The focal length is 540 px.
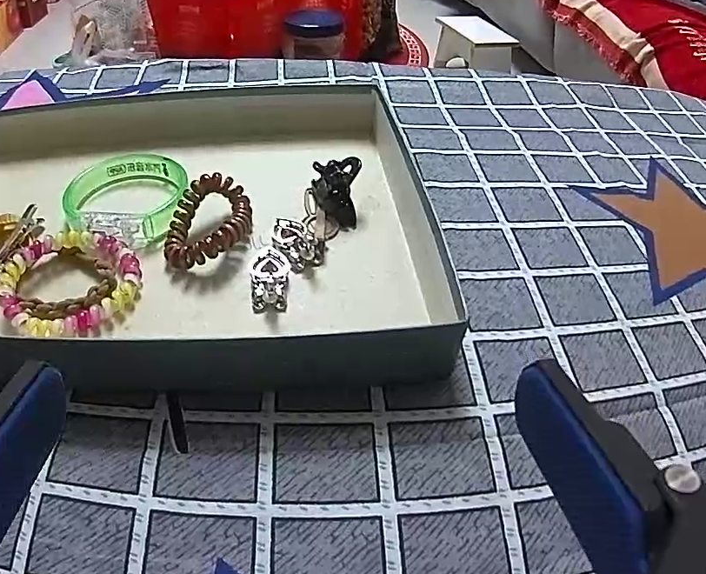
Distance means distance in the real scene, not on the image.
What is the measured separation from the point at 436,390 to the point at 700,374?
0.451 feet

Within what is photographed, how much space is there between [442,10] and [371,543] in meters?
2.671

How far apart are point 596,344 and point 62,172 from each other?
0.334 m

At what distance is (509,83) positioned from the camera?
1.417 ft

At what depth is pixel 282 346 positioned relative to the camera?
19.0 centimetres

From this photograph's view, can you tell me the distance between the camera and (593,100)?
1.391 ft

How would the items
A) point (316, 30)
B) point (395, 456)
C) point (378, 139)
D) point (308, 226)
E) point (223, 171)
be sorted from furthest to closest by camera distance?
point (316, 30)
point (378, 139)
point (223, 171)
point (308, 226)
point (395, 456)

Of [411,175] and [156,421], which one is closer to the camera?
[156,421]

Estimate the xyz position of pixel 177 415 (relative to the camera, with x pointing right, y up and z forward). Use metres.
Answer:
(-0.068, -0.052, 0.200)

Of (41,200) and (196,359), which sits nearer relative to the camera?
(196,359)

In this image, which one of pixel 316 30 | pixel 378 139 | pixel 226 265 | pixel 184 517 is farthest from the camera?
pixel 316 30

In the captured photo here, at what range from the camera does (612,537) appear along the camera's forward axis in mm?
72

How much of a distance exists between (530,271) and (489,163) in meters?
0.104

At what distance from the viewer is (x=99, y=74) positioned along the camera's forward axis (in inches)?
16.69

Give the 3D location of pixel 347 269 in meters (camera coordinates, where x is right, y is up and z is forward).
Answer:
(-0.003, 0.009, 0.262)

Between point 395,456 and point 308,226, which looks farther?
point 308,226

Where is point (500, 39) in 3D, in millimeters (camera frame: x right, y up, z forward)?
(504, 788, 1573)

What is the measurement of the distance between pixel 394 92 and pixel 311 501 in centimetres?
33.4

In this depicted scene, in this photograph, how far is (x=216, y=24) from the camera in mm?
673

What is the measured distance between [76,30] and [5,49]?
1818 mm

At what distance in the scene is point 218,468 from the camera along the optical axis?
18.6cm

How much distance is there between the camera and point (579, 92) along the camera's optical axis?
0.430 m

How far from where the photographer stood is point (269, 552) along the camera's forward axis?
0.541 ft
